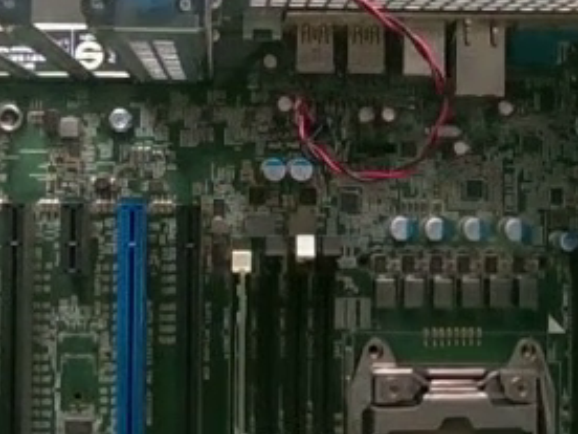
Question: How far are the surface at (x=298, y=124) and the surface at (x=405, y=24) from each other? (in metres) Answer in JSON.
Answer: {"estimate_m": 0.054}

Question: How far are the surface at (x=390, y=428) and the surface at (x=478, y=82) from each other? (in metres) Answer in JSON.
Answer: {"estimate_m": 0.124}

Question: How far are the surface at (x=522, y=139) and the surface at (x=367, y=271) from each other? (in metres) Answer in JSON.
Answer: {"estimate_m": 0.075}

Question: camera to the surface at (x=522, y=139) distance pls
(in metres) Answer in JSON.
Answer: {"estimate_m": 0.308}

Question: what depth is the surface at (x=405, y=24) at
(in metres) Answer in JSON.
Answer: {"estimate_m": 0.273}

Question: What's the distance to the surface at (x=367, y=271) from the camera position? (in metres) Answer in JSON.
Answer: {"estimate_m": 0.305}

